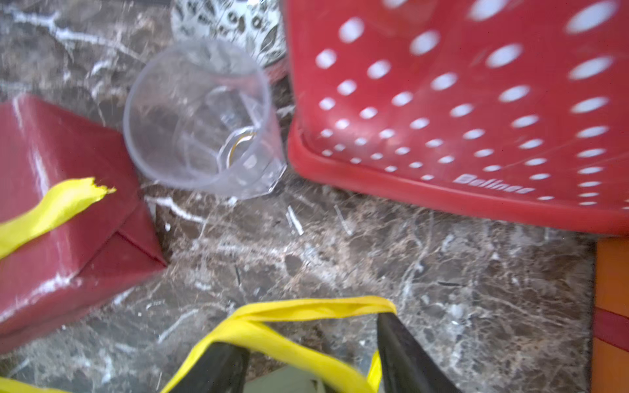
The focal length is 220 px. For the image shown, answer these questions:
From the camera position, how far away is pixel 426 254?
0.183 m

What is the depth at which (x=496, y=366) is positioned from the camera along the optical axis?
0.165 meters

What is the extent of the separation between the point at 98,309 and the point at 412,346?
10.32 inches

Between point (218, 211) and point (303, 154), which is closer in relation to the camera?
point (303, 154)

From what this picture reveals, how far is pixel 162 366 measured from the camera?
184 millimetres

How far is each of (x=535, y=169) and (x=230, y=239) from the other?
0.698 ft

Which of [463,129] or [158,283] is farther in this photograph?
[158,283]

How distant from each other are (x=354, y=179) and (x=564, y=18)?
0.119 meters

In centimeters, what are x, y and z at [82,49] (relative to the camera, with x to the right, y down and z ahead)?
(-26.2, -15.4, 25.0)

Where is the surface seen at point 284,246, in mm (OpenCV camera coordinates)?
(-24, 42, 193)

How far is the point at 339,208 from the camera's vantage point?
0.640 ft

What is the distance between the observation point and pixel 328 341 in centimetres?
17.7

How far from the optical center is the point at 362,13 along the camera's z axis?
70mm

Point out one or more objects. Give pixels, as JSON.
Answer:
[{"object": "ribbon", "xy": [307, 309]}]

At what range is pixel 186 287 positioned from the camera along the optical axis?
194mm

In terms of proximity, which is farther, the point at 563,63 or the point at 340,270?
the point at 340,270

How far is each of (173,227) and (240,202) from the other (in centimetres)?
6.6

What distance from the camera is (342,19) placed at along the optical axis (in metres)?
0.073
